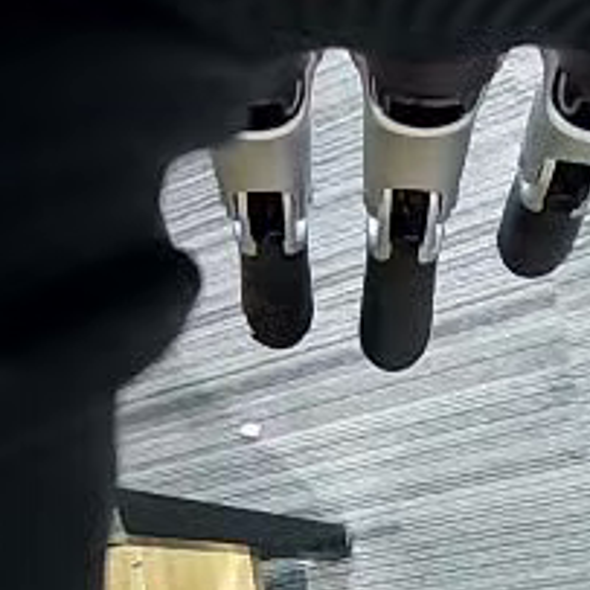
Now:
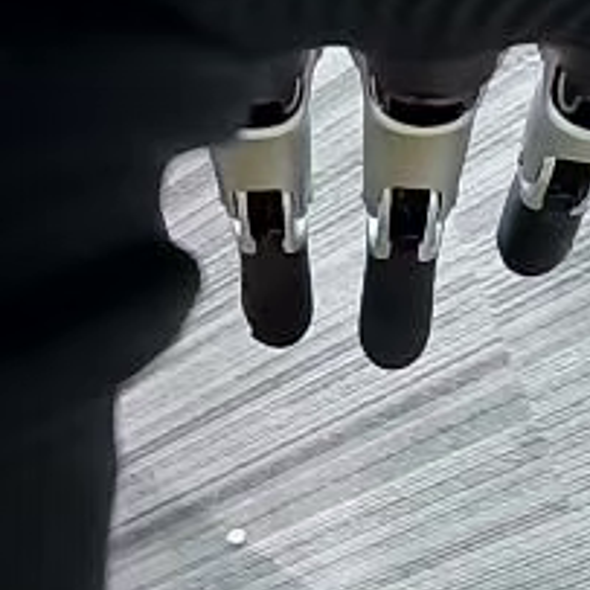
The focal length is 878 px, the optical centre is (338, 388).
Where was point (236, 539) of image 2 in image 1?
[250, 432]
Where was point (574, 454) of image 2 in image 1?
out of view
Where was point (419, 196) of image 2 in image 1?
on the gripper
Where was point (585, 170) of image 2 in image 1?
on the gripper
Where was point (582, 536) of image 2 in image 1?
out of view
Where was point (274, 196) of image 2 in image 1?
on the gripper
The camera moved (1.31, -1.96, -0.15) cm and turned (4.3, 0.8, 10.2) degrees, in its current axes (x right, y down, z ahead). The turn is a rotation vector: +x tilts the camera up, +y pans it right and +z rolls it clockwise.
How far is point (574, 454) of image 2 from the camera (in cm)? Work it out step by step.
In image 1: out of view, so can't triangulate
Estimated depth: about 59.2 cm
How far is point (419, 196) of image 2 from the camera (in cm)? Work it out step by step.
In image 1: it moves with the camera, so can't triangulate
Estimated depth: about 14.4 cm
